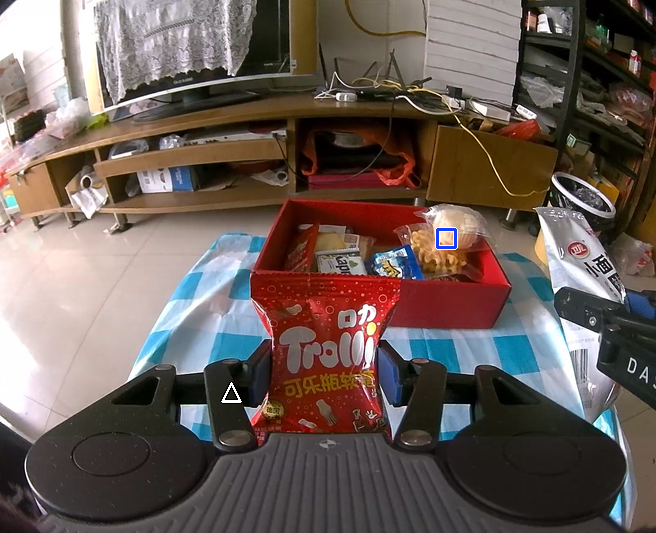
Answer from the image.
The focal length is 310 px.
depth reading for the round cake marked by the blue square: 35 centimeters.
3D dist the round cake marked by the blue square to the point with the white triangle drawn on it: 33 centimeters.
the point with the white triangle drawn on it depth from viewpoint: 8 centimeters.
